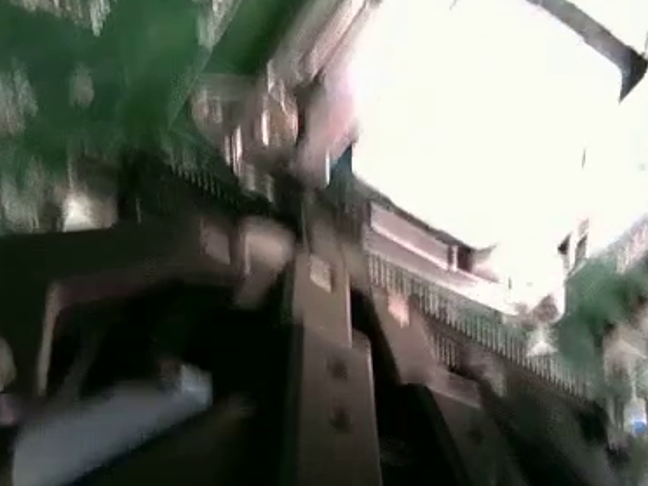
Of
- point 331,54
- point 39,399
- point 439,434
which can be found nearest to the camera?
point 39,399

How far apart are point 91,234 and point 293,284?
0.03 metres

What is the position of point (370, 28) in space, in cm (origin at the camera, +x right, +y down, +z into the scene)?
(0.8, -4.0, 13.2)

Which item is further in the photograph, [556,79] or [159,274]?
[556,79]

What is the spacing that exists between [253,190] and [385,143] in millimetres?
31

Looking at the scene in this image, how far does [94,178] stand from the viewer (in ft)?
0.46

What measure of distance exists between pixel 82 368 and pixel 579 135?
107 mm

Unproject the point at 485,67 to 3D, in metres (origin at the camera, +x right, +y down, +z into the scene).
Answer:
(0.031, -0.034, 0.135)

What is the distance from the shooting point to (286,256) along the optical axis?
0.399 feet

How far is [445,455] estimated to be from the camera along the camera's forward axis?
8.7cm

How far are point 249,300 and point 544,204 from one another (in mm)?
75

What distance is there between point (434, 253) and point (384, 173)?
0.086 ft

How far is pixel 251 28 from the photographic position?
0.14 meters

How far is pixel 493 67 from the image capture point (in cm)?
13.6

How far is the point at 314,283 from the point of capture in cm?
11.3

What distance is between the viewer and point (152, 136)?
148 mm

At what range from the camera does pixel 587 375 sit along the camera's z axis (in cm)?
18.8

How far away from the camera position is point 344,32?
133 mm

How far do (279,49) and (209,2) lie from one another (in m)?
0.02

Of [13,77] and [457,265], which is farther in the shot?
[457,265]

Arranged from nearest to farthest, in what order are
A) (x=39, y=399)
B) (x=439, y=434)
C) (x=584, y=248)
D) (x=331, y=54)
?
(x=39, y=399) < (x=439, y=434) < (x=331, y=54) < (x=584, y=248)

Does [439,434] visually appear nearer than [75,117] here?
Yes

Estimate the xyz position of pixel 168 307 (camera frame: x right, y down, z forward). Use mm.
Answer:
(-24, 10, 102)
